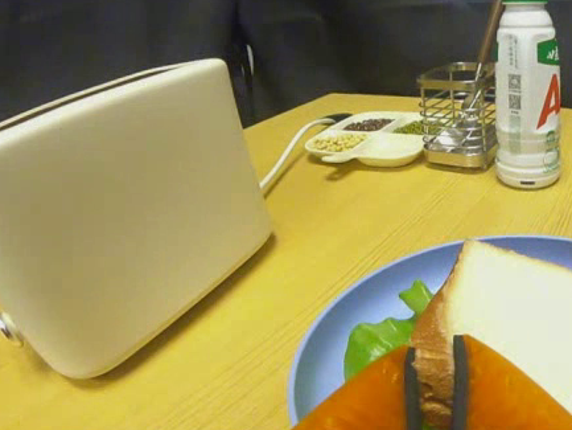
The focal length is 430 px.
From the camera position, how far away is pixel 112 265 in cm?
24.1

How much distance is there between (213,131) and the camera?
27.7 cm

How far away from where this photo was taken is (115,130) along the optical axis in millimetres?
225

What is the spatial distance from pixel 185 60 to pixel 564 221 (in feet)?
3.051

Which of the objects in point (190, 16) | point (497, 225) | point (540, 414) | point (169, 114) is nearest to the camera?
point (540, 414)

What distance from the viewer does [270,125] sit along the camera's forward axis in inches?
27.61

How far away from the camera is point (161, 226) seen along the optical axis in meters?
0.263

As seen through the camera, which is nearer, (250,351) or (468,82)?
(250,351)

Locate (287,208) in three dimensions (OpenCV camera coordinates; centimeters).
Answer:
(0.1, -0.7, 40.8)

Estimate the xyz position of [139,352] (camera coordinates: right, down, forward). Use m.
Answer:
(-0.106, 0.104, 0.268)

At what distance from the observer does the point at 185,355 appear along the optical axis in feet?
0.845

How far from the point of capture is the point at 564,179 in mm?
342

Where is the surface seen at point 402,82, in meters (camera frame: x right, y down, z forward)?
(0.221, -0.303, 0.803)

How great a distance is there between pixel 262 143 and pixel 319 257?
33.0 centimetres

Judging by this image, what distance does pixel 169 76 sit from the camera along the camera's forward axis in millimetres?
243

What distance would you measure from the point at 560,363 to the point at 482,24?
70.9 cm

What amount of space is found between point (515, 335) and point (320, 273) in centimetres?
17.6

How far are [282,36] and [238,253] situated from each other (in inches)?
32.13

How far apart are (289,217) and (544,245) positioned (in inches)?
8.90

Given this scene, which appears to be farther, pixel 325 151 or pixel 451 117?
pixel 325 151

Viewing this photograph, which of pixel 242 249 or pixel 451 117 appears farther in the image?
pixel 451 117

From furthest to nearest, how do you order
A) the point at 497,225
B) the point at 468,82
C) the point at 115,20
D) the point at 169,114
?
the point at 115,20 > the point at 468,82 > the point at 497,225 > the point at 169,114

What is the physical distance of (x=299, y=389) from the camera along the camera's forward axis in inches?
6.71
